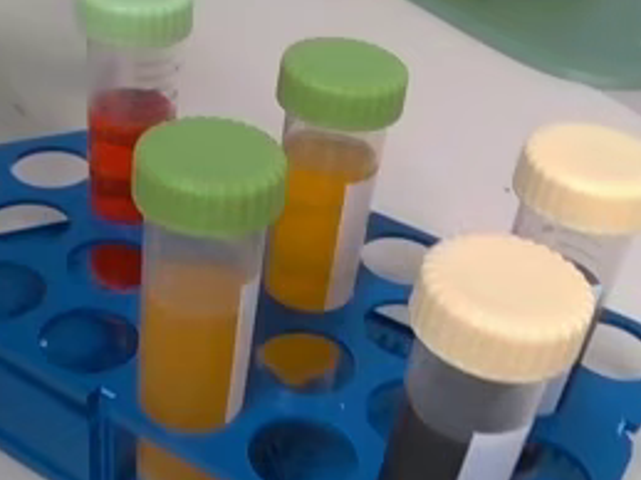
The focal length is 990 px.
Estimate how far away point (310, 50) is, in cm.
27.1
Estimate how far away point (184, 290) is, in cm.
22.8
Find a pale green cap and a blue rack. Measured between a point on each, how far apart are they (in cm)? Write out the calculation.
Pale green cap: at (209, 174), depth ≈ 21.2 cm
Blue rack: at (16, 305), depth ≈ 29.6 cm
Gap in the image plane ≈ 6.6 cm
Depth gap = 29.6 − 21.2 = 8.4 cm
Straight-line distance = √(gap in the image plane² + depth gap²) = √(6.6² + 8.4²) = 10.7 cm
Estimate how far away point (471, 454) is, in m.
0.202
